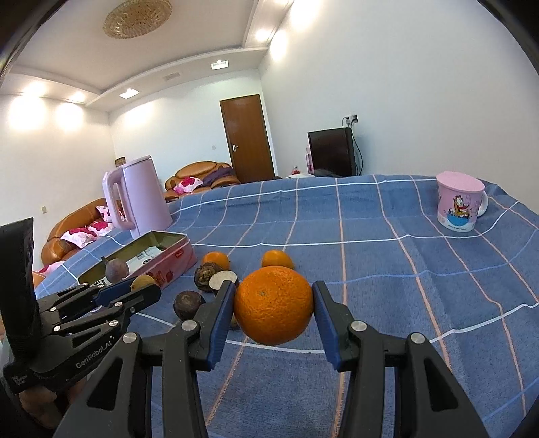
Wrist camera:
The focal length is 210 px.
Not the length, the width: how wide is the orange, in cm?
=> 4.4 cm
